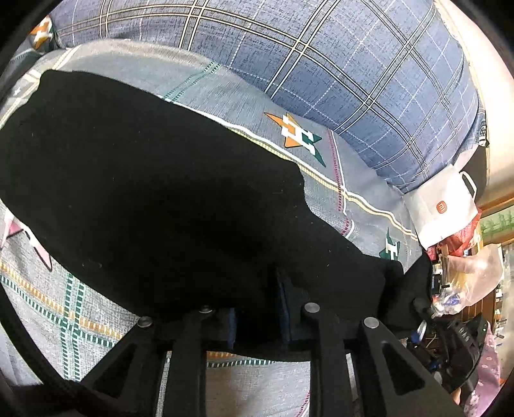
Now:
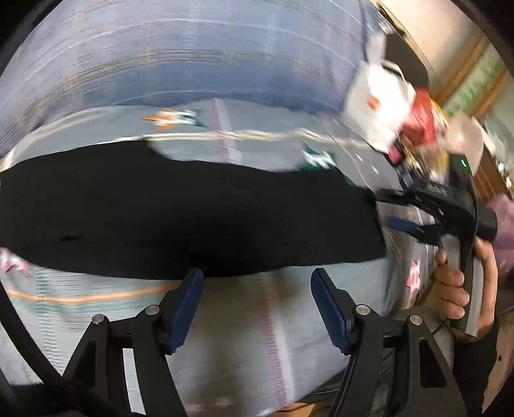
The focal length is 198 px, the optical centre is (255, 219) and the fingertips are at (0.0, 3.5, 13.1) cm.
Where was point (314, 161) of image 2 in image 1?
[388, 248]
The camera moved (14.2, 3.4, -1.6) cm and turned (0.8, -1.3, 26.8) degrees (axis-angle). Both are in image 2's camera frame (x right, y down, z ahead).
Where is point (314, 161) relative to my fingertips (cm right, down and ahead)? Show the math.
In image 1: (388, 248)
Lens distortion: too large to triangulate
Depth by eye ~ 28.7 cm
Right of the camera ~ 9.0 cm
Down from the camera ~ -9.0 cm
From the fingertips = (right, down, depth) - fingertips = (9.0, -9.0, 28.7) - (0.0, 3.5, 13.1) = (9.0, -12.5, 15.6) cm
Would the fingertips close on that exact spot? no
